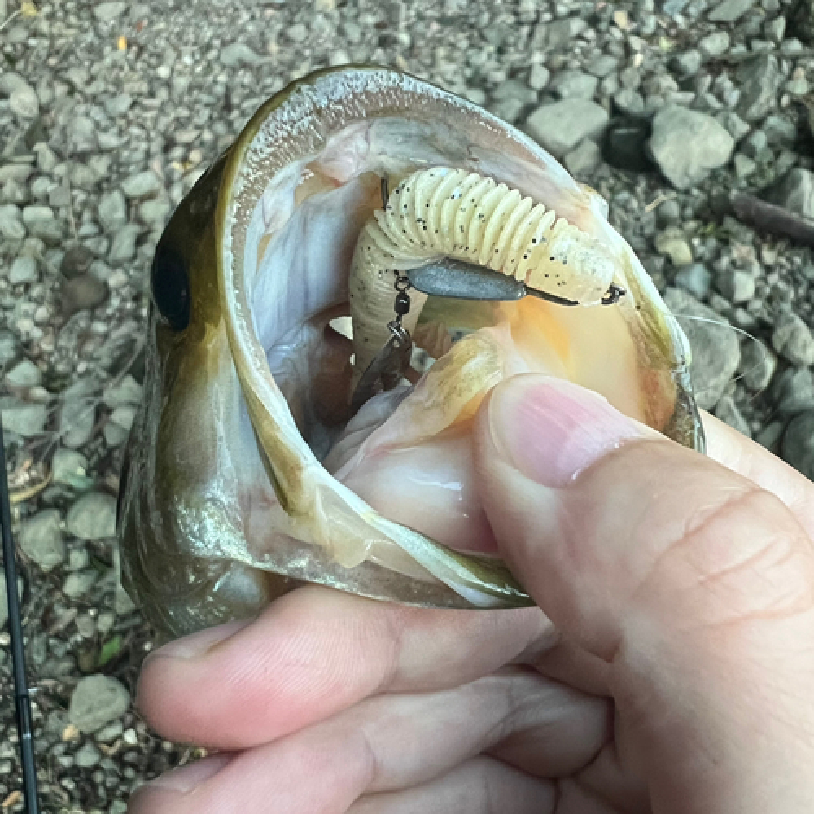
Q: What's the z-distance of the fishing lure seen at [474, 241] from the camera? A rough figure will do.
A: about 20 cm
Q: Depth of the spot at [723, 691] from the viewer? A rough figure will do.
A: about 18 cm
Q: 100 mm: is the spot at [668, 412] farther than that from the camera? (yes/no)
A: yes
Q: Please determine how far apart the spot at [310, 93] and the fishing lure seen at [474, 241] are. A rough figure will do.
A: about 3 cm
